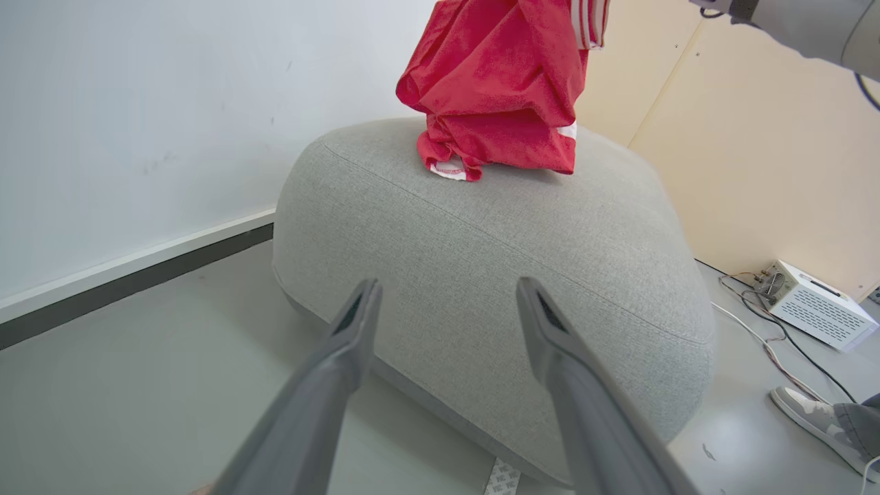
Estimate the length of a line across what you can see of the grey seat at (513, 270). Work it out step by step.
Actual span ≈ 50.8 cm
Opposite edges: (315, 139), (702, 395)
Span in the image = √((702 - 315)² + (395 - 139)²) = 464 px
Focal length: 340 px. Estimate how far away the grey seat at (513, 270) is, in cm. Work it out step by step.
Depth = focal length × actual span / span in the image = 340 × 50.8 / 464 = 37.2 cm
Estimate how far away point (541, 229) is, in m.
0.35
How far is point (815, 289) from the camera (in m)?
1.08
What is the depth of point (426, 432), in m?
0.49
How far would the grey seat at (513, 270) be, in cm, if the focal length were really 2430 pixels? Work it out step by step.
Depth = focal length × actual span / span in the image = 2430 × 50.8 / 464 = 266.0 cm
